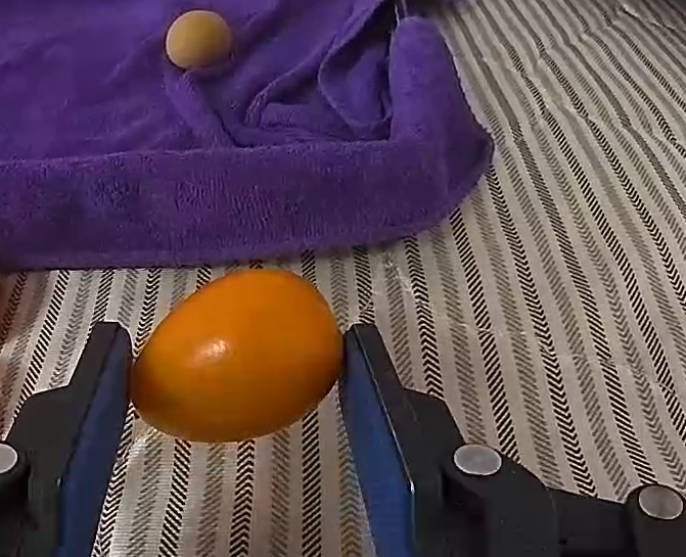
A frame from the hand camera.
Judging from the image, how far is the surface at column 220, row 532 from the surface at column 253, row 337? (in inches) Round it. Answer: 2
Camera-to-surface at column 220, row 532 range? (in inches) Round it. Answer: 5
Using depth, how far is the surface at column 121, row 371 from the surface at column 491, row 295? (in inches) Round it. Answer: 4
